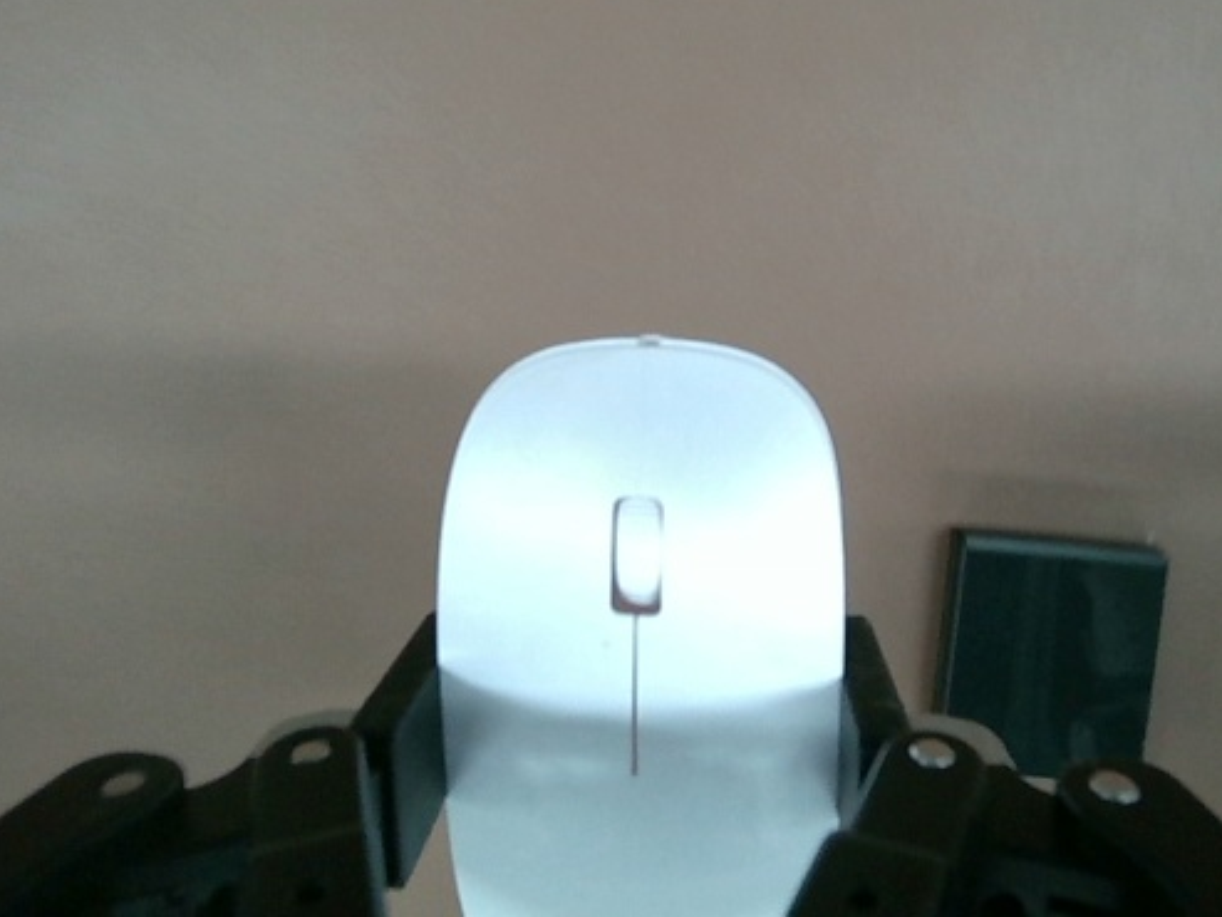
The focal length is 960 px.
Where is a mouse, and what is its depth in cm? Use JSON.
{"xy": [640, 593], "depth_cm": 13.0}
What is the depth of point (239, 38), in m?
0.330
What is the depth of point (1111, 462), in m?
0.334
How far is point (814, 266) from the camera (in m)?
0.331
